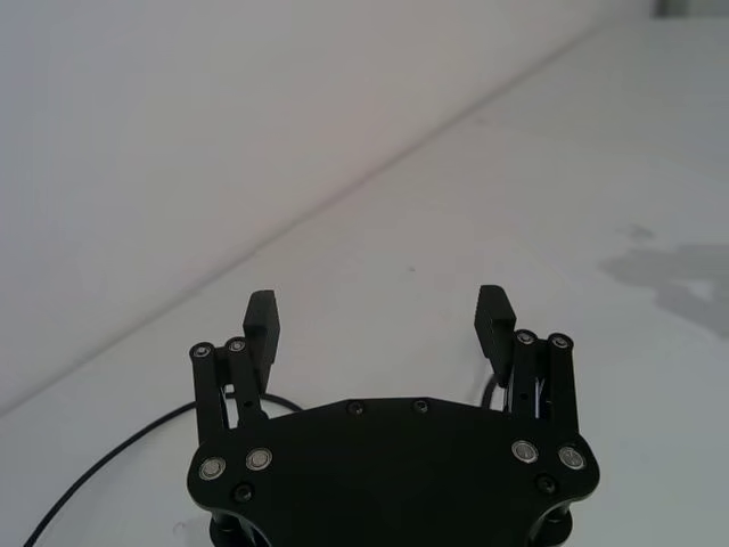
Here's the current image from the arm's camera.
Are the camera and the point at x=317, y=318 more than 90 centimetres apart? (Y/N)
N
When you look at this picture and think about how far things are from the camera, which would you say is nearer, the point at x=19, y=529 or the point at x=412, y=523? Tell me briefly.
The point at x=412, y=523, it seems.
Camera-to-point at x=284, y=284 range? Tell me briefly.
Around 44.0 centimetres.
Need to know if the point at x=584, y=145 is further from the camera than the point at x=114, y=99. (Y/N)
Y
